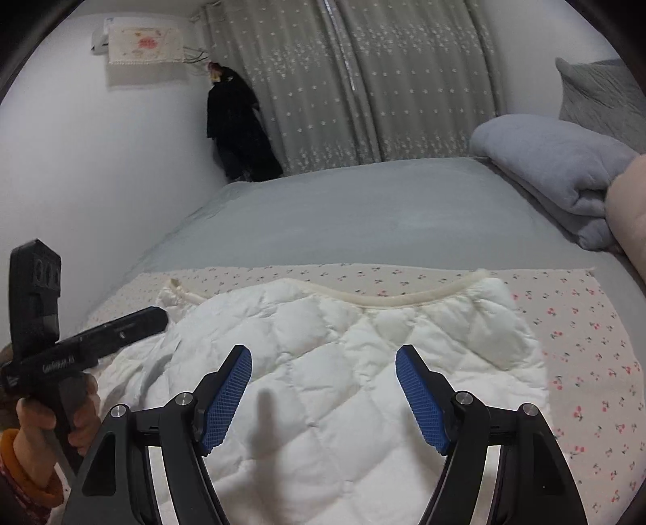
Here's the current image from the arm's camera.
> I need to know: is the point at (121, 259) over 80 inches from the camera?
no
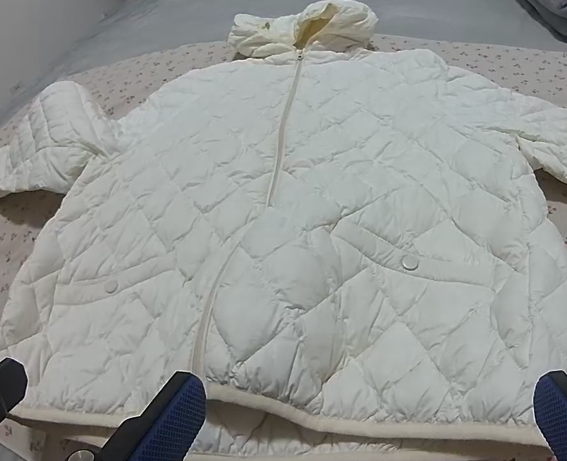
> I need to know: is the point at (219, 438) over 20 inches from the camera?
no
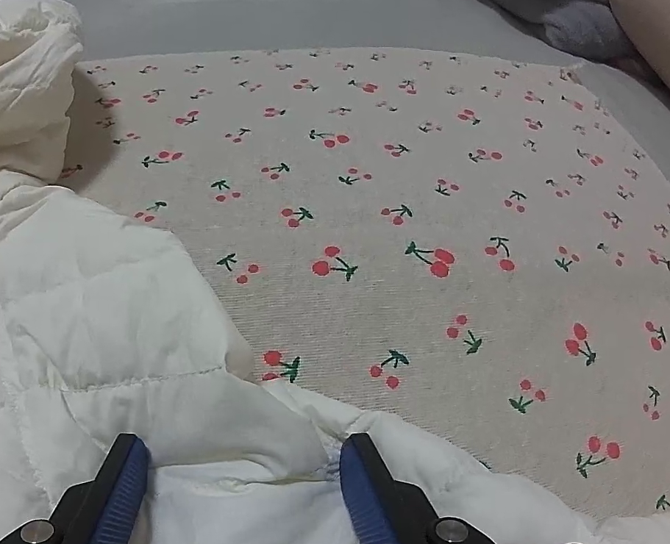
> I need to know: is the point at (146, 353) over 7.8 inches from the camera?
no
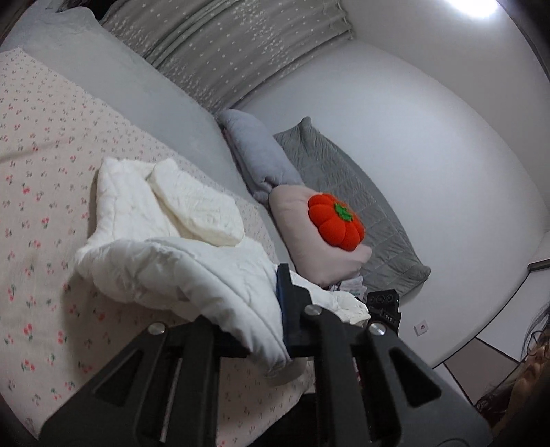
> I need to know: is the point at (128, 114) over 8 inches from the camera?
yes
